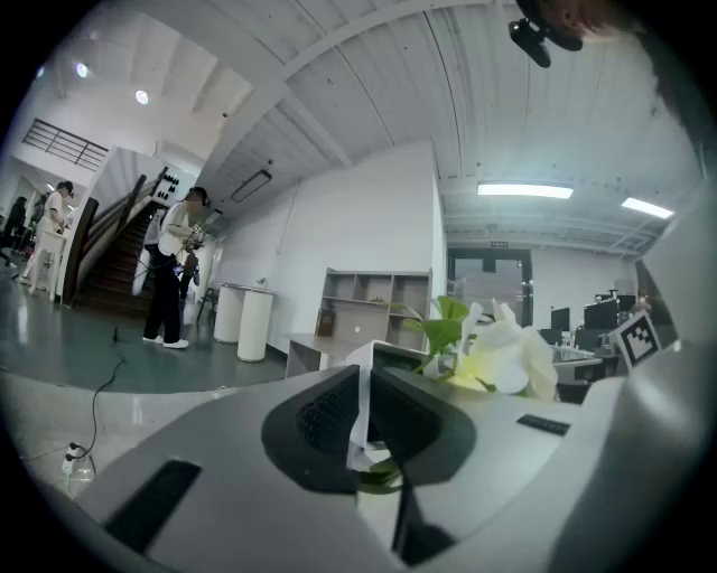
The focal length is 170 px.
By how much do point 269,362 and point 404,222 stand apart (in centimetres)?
192.7

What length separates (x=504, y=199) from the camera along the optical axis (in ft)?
6.45

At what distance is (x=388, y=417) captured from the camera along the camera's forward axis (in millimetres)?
86

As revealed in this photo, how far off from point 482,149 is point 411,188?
1138mm

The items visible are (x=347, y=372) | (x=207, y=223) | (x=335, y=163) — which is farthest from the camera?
(x=207, y=223)

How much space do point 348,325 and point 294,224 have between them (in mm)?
1634

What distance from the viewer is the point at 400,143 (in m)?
1.62

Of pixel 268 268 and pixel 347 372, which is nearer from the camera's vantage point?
pixel 347 372

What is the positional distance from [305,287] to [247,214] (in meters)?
3.05

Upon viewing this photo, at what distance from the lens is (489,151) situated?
53.80 inches

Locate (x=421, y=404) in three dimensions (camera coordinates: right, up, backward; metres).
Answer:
(0.027, -0.053, -0.063)

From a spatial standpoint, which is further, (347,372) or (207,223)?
(207,223)

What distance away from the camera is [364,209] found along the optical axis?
1.63m

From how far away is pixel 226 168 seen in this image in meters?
2.04

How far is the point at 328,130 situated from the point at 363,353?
218.7cm

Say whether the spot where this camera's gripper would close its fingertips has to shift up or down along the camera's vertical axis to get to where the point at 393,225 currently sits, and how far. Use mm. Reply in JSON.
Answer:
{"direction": "up", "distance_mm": 580}

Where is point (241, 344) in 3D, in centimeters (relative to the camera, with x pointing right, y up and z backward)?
(-121.2, -60.1, -145.7)

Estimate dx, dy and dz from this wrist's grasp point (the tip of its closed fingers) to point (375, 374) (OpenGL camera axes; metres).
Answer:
(0.002, -0.004, 0.009)

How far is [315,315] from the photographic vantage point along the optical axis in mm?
1632

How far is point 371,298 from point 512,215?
2.98 metres

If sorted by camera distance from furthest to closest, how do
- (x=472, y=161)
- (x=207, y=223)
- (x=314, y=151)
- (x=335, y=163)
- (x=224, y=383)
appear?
1. (x=207, y=223)
2. (x=335, y=163)
3. (x=314, y=151)
4. (x=472, y=161)
5. (x=224, y=383)

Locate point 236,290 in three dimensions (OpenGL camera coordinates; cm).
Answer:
(-160.3, -6.9, -190.3)

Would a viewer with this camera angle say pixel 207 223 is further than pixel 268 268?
Yes

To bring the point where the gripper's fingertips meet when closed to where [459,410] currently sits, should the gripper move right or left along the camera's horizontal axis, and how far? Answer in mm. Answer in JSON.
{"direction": "right", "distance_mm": 32}

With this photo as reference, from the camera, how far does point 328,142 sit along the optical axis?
4.997ft

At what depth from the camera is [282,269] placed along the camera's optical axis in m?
2.06

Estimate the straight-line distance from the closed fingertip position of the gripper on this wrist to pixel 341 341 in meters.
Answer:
1.26
